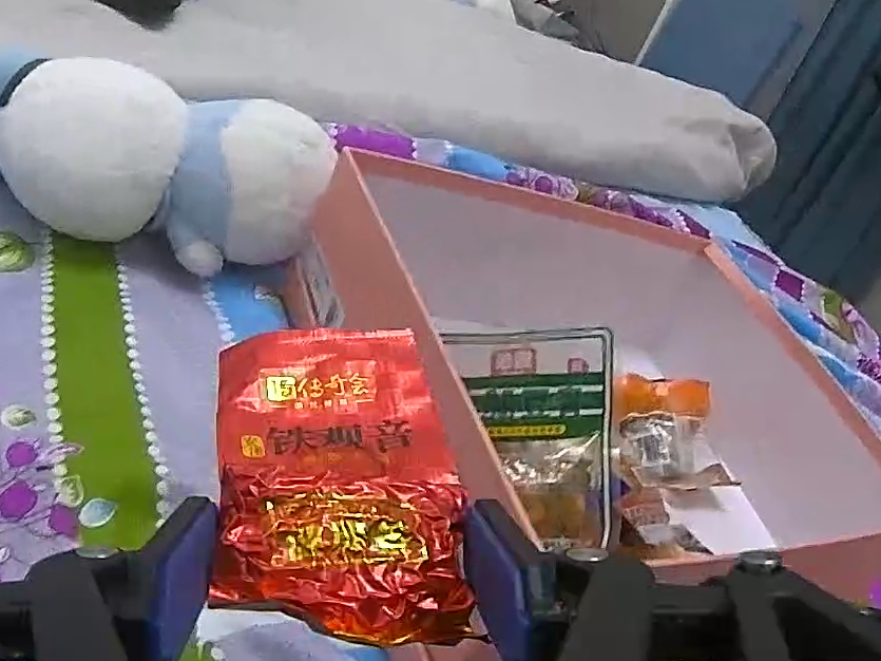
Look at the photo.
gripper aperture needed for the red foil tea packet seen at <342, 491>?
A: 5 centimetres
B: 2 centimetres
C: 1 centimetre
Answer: A
